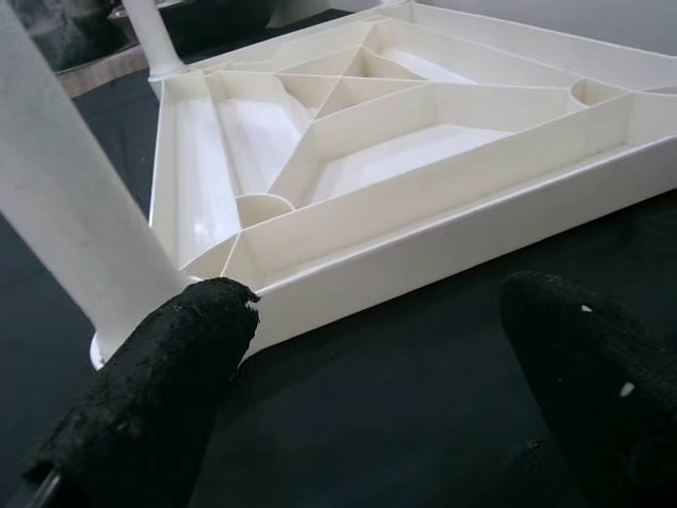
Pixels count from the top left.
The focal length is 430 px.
Need depth of point (347, 447) from the camera. Give it in centimetres. Reply in plain English.
Close to 15.3 cm.
Tell me how far into the scene point (380, 213) sits, measured from the camera. Give it in centimetres. Reply in plain English.
It's roughly 20.4 cm from the lens.
Which is more close to camera, point (454, 220) or point (203, 310)? Reply in plain English.
Looks like point (203, 310).
Of point (637, 352) and point (620, 223), is the latter farther from the camera?
Yes
What's the z-distance of point (291, 326) from the camera, in centimetres? Reply in plain English.
I'd estimate 17.7 cm.
